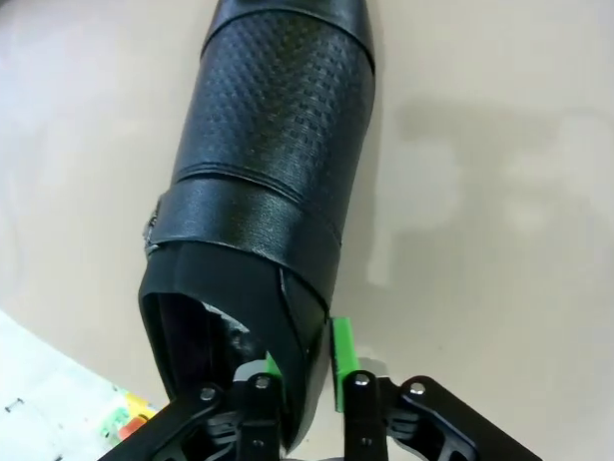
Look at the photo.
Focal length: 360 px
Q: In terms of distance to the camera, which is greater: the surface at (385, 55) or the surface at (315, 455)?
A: The surface at (315, 455).
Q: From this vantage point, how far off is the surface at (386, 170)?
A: 6.9 inches.
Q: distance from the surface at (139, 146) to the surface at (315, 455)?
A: 10.1 inches.
